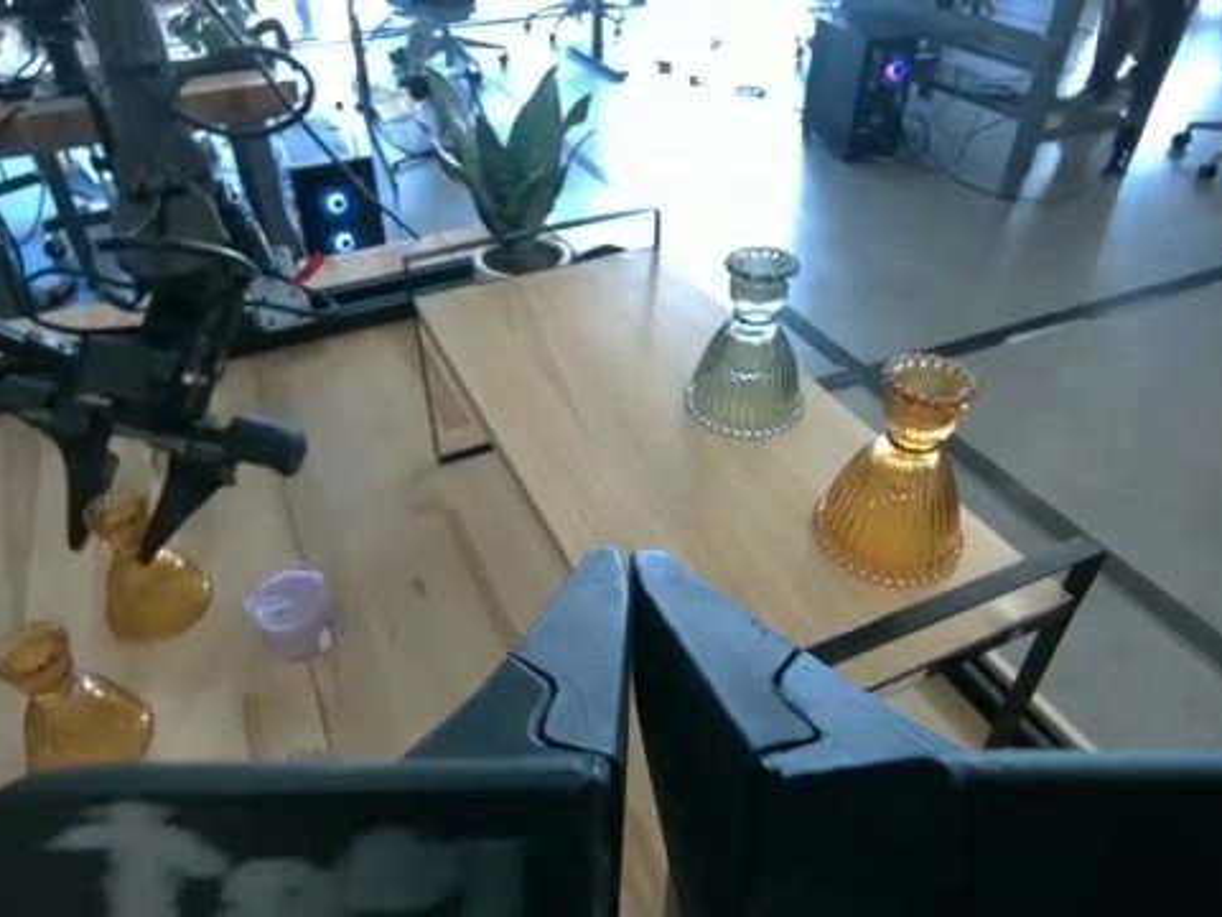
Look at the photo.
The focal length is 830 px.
Operator: How broad is the translucent purple holder at x=288, y=602? No need to be exact.
Robot: Best guess: 2 inches.
Operator: How far off is the translucent purple holder at x=288, y=602 from the ribbed amber holder at x=887, y=508? No need to be exact.
Robot: That's roughly 14 inches.
Operator: Estimate how far from the lens the ribbed amber holder at x=887, y=508 is. No need to be exact.
Robot: It's roughly 14 inches from the lens.
